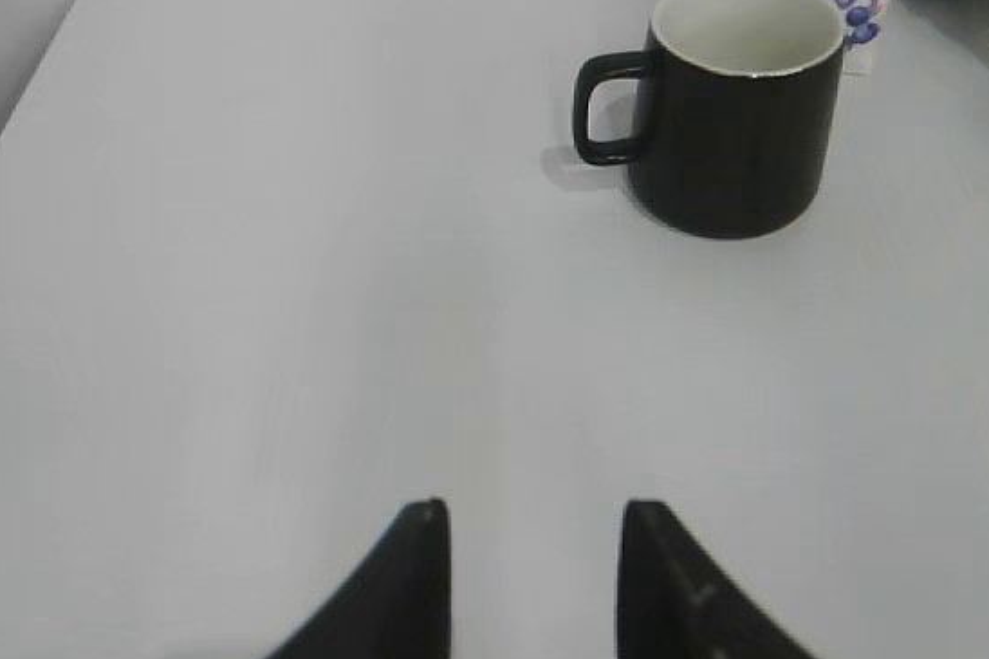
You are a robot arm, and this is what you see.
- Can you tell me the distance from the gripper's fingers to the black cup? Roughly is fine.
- Roughly 28 cm.
